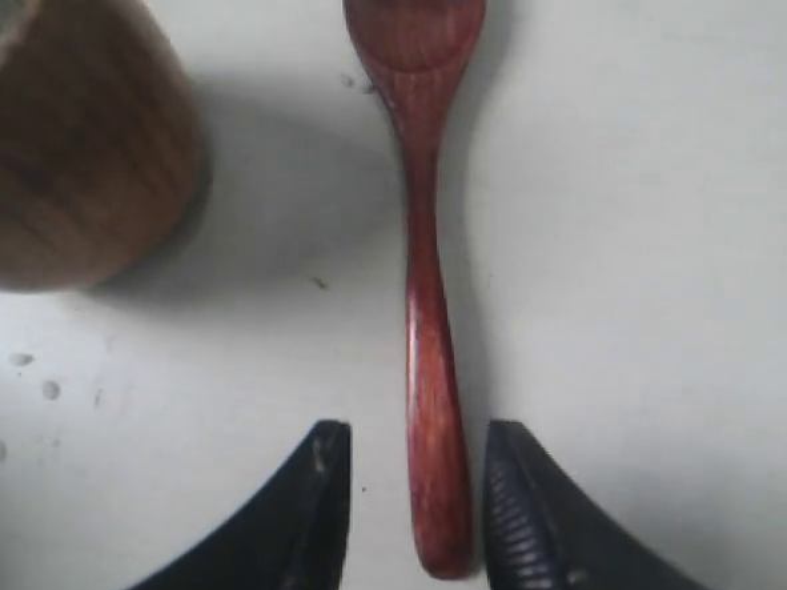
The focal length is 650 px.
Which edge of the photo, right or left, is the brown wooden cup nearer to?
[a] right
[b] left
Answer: [b] left
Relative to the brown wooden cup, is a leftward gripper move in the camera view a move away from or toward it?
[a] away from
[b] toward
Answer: [b] toward
